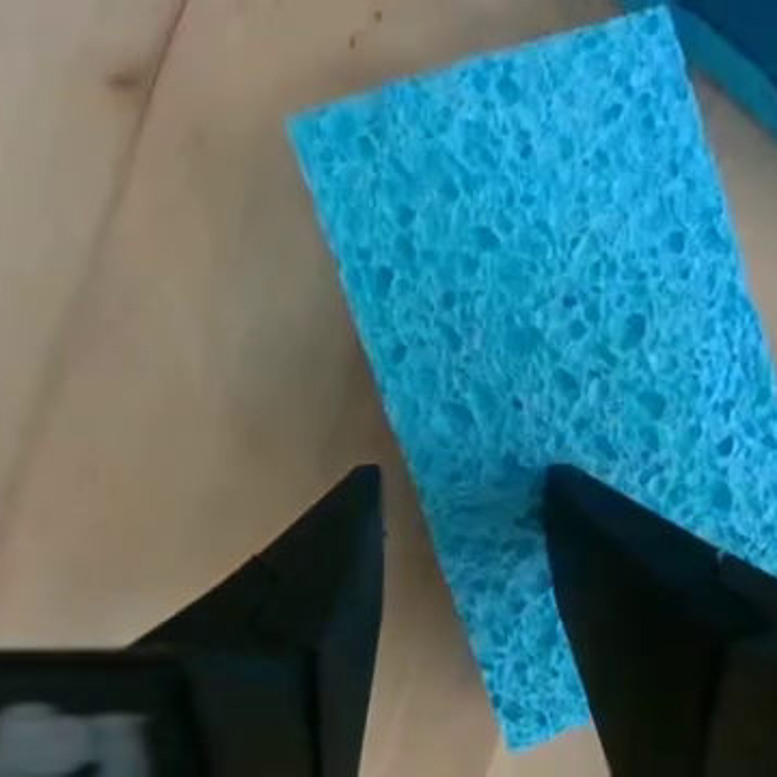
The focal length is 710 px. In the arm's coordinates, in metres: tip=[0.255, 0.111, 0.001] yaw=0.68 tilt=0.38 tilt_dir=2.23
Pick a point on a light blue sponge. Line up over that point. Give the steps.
Light blue sponge: pixel (573, 367)
Where the gripper would land: (480, 501)
Offset right in the picture ≈ 0.014 m
Offset up in the picture ≈ 0.021 m
Picture right, in the arm's axes = (cos(yaw), sin(yaw)) = (cos(0.68), sin(0.68)) = (0.778, 0.629)
Picture up, in the arm's axes = (-sin(yaw), cos(yaw)) = (-0.629, 0.778)
Move = offset right × picture right + offset up × picture up = 0.014 × (0.778, 0.629) + 0.021 × (-0.629, 0.778) = (-0.002, 0.025) m
Target = tip + move = (0.255, 0.111) + (-0.002, 0.025) = (0.253, 0.136) m
Distance to move = √((-0.002)² + 0.025²) = 0.025 m
Already lined up (within 0.02 m)? 0.025 ≥ 0.02, so no
